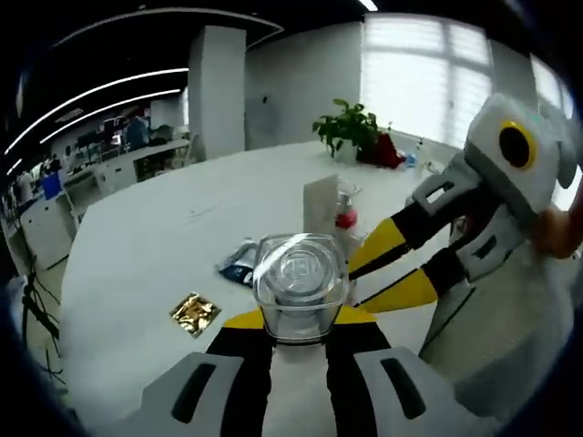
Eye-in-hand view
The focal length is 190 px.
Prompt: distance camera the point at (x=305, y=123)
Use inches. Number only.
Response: 105.8

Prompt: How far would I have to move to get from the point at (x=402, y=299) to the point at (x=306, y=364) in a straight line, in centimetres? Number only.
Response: 17.6

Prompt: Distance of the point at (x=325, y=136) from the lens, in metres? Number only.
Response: 1.006

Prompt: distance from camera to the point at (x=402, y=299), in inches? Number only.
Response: 3.3

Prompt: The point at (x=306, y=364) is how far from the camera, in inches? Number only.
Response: 7.3

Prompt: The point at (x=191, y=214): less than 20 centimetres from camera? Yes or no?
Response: no

